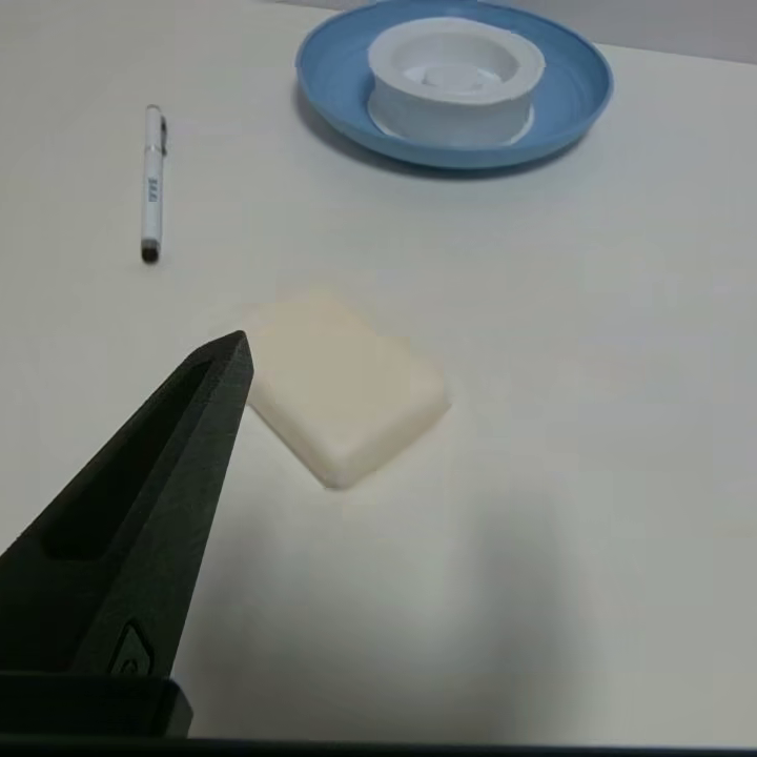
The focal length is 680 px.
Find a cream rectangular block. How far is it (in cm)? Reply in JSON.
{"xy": [344, 387], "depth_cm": 26.2}
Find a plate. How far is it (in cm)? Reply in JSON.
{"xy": [580, 84], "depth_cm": 45.3}
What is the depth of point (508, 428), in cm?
28.8
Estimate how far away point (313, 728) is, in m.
0.211
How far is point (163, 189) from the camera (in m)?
0.374
